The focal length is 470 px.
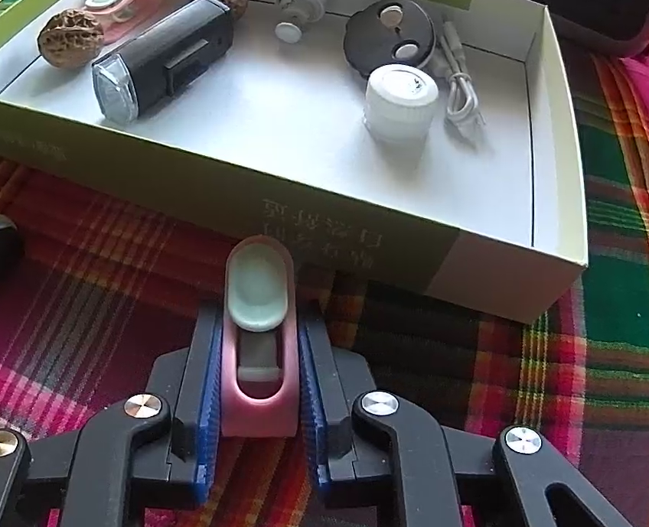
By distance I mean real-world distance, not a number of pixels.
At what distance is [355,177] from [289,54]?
0.077 meters

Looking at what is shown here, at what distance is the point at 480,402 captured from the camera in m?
0.127

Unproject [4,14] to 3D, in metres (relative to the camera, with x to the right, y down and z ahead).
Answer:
(-0.143, -0.111, 0.155)

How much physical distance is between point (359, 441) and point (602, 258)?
12.6 centimetres

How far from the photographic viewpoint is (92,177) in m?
0.143

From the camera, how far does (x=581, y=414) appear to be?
0.411 ft

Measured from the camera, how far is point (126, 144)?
0.121 metres

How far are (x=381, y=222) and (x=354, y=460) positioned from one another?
0.197 feet

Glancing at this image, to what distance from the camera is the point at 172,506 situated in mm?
69

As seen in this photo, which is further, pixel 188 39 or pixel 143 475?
pixel 188 39

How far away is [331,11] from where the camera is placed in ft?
0.707

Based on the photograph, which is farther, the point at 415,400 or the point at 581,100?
the point at 581,100

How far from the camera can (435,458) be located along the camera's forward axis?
2.82 inches

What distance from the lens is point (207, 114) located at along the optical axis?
17.5 centimetres

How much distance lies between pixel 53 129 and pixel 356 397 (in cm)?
11.8

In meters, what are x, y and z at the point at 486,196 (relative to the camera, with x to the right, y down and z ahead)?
(0.059, -0.022, 0.164)

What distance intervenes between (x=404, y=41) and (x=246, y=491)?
174 millimetres

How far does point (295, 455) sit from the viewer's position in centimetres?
11.6

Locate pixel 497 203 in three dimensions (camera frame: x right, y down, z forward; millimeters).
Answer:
(63, -20, 162)

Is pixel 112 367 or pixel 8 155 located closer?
pixel 112 367

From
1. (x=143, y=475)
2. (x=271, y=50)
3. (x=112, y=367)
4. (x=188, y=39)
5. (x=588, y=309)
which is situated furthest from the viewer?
(x=271, y=50)

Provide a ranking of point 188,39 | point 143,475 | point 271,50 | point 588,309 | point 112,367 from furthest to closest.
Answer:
point 271,50, point 188,39, point 588,309, point 112,367, point 143,475
